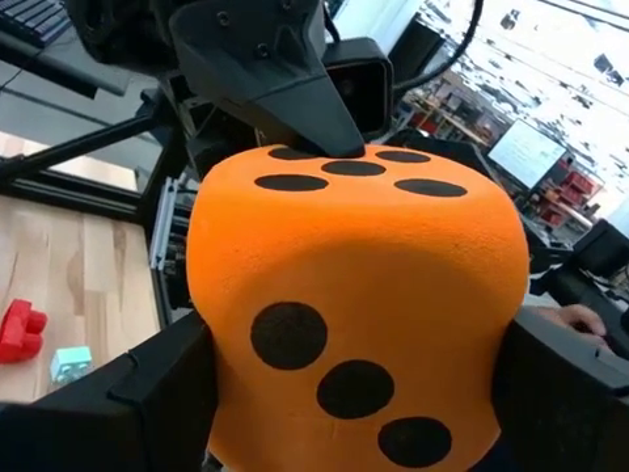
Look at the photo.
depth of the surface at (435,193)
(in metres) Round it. 0.09 metres.
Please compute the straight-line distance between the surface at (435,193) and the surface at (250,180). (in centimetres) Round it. 4 centimetres.
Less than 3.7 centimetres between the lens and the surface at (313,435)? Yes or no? No.
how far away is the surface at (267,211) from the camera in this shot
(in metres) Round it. 0.08 metres.
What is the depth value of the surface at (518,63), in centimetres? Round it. 461 centimetres.
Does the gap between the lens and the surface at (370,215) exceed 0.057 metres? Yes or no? Yes.
